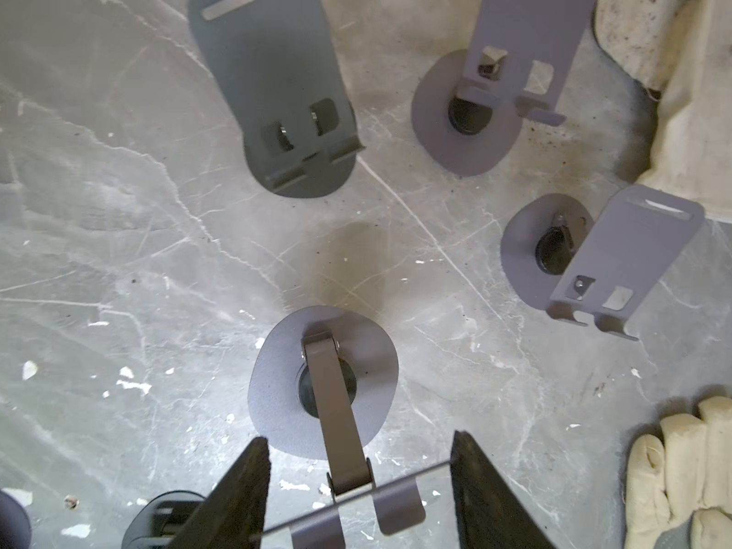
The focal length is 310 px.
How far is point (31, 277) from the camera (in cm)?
21.9
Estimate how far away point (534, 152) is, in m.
0.247
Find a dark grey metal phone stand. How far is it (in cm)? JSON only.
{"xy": [266, 42], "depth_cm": 14.2}
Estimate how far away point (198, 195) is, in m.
0.226
